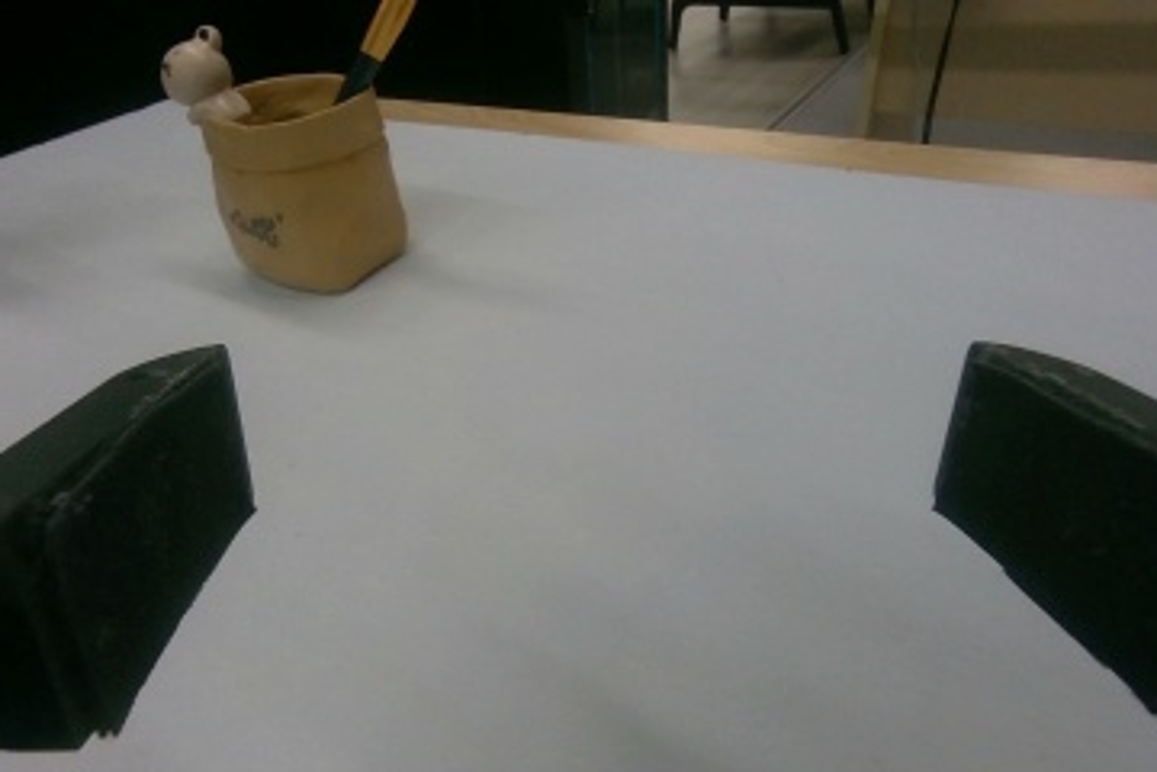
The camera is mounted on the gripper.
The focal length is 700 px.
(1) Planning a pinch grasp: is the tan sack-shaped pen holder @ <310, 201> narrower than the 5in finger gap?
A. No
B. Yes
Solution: B
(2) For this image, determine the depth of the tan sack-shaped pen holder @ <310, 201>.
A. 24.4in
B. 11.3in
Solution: B
